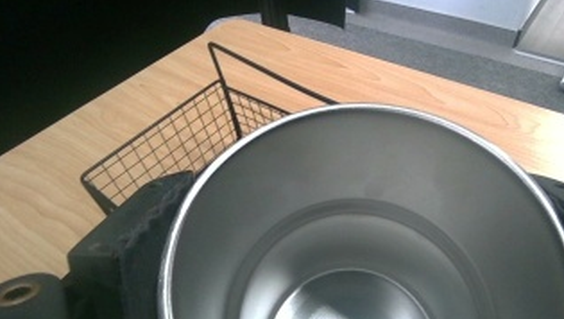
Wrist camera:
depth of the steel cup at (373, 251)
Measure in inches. 3.9in
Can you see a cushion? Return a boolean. False
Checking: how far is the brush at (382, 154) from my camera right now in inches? There isn't a brush in this view.
